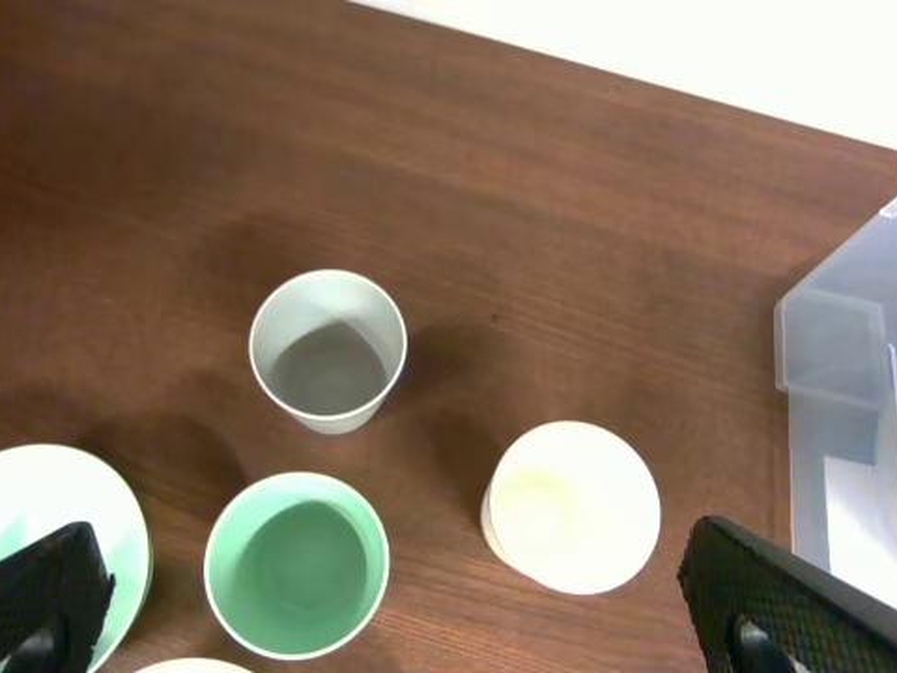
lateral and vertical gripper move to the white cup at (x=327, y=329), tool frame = left by 1.7 inches and down by 3.2 inches
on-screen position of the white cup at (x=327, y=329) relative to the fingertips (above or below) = above
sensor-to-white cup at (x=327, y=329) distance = 14.2 inches
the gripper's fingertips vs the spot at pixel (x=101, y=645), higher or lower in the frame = higher
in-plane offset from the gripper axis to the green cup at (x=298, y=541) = left by 2.3 inches and down by 6.9 inches
